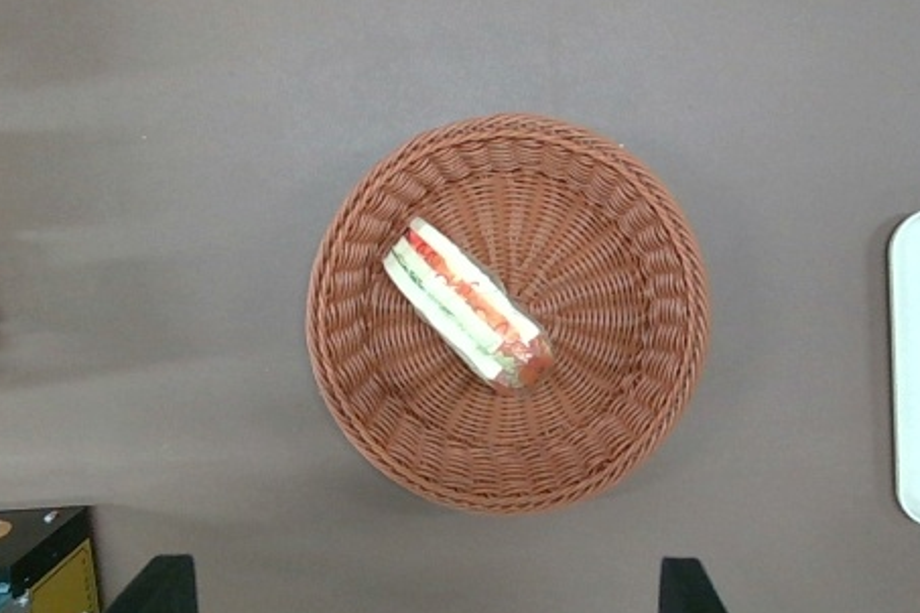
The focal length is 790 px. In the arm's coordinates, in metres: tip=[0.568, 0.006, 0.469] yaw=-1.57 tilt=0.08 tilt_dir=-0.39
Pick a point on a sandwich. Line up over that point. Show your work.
Sandwich: at (470, 305)
Where the gripper would land: (454, 348)
Offset right in the picture: about 0.011 m
Offset up in the picture: about 0.027 m
Picture right, in the arm's axes = (cos(yaw), sin(yaw)) = (cos(-1.57), sin(-1.57)) = (0.001, -1.000)
Picture up, in the arm's axes = (-sin(yaw), cos(yaw)) = (1.000, 0.001)
Move = offset right * picture right + offset up * picture up = 0.011 * (0.001, -1.000) + 0.027 * (1.000, 0.001) = (0.027, -0.011) m
Target = tip + move = (0.568, 0.006) + (0.027, -0.011) = (0.595, -0.005) m
Distance to move = sqrt(0.027^2 + (-0.011)^2) = 0.029 m
Lined up already (within 0.02 m)? 0.029 >= 0.02, so no
